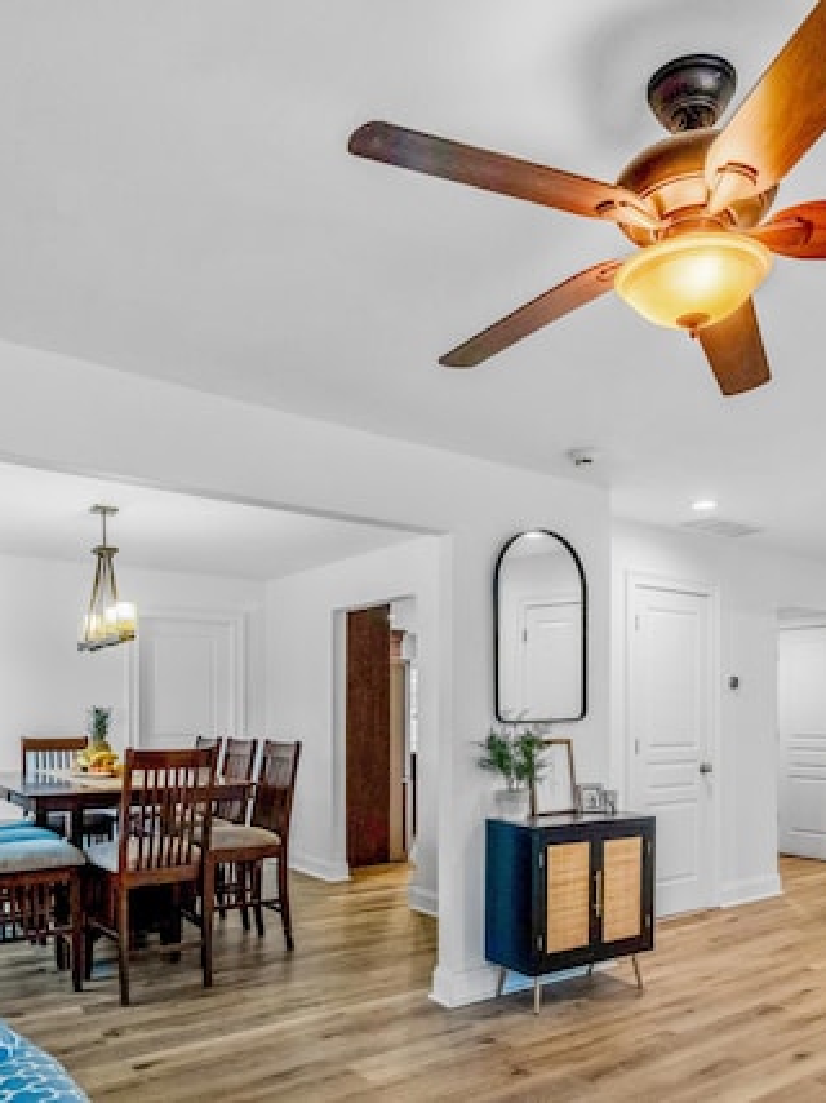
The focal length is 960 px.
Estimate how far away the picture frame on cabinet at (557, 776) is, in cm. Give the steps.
Edges: (552, 736), (554, 815)
Physical size ≈ 37.1 cm
Size in the image = √((554 − 552)² + (815 − 736)²) = 79 px
Depth = focal length × physical size ÷ size in the image = 960 × 37.1 ÷ 79 = 450.8 cm
